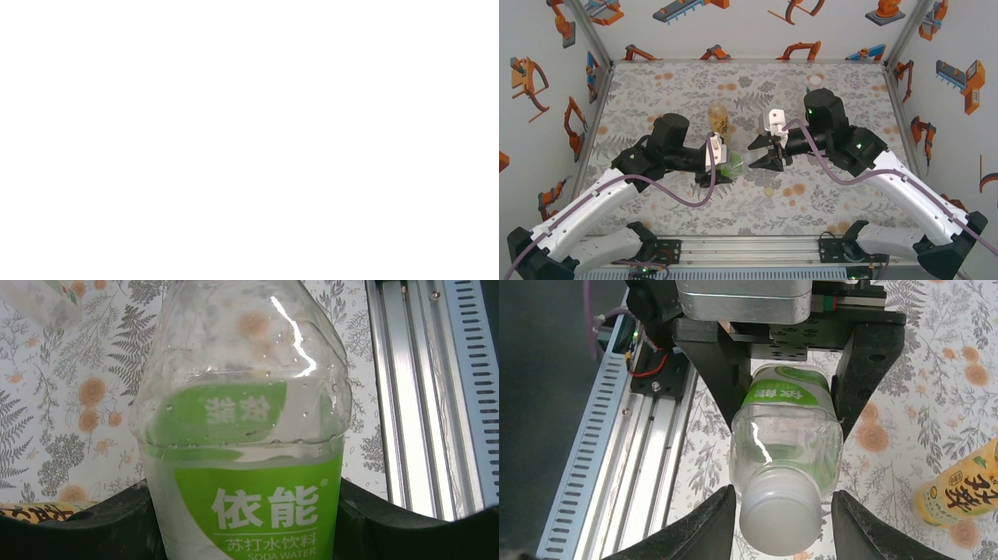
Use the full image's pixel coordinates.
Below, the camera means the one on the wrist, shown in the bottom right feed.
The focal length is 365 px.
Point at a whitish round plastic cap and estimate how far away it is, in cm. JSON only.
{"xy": [778, 527], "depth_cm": 14.0}
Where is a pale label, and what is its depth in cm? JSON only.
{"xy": [980, 485], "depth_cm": 34.6}
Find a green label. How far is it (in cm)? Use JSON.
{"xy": [781, 393], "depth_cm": 19.3}
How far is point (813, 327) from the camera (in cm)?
17.0
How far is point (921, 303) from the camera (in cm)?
62.6
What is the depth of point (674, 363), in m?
0.509
